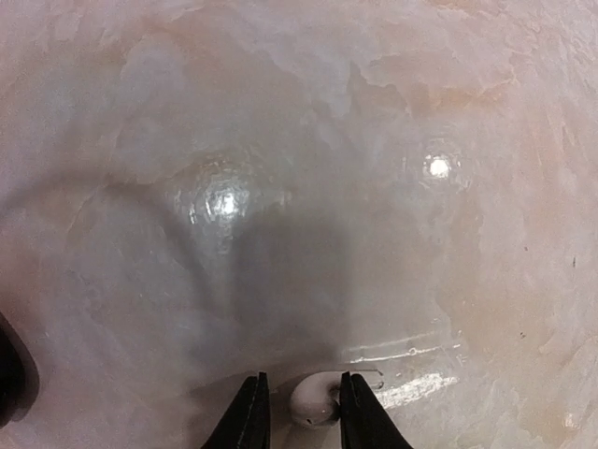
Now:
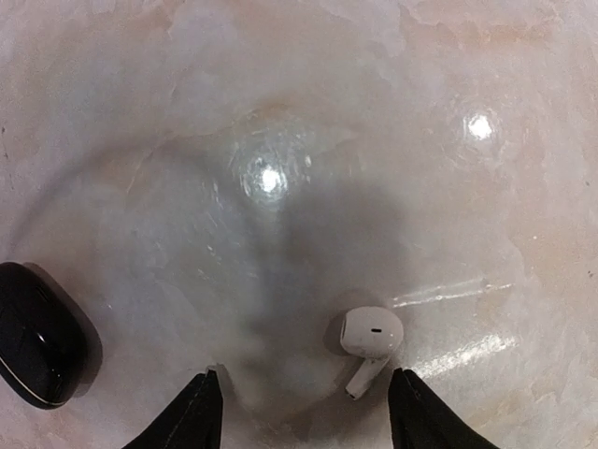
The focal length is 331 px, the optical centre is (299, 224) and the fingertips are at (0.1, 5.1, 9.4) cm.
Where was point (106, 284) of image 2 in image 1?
[43, 318]
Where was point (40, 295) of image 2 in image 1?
out of view
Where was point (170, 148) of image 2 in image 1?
[112, 192]
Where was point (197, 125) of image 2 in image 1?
[139, 173]
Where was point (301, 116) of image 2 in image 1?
[238, 173]
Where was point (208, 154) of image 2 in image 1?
[149, 203]
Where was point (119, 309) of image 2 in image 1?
[55, 342]
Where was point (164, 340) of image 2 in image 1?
[99, 377]
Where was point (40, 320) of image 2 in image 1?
out of view
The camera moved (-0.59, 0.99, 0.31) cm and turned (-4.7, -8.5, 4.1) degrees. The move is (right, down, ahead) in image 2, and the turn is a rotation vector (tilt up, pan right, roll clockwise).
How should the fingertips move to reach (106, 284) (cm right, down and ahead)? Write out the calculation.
Match in image 1: (43, 318)
Lens distortion: too large to triangulate
Depth ≈ 9.9 cm
Right of the camera ≈ -6.7 cm
Down from the camera ≈ 2.1 cm
From the fingertips = (right, down, depth) - fingertips = (-6.7, 2.1, 9.9) - (0.1, 5.1, 9.4) = (-6.8, -3.0, 0.5) cm
Is that point where the fingertips would close? no
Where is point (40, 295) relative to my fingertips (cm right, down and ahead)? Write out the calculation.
Match in image 1: out of view, so can't triangulate
Depth ≈ 8.7 cm
Right of the camera ≈ -8.9 cm
Down from the camera ≈ 2.4 cm
From the fingertips = (right, down, depth) - fingertips = (-8.9, 2.4, 8.7) - (0.1, 5.1, 9.4) = (-9.0, -2.7, -0.7) cm
Is that point where the fingertips would close? no
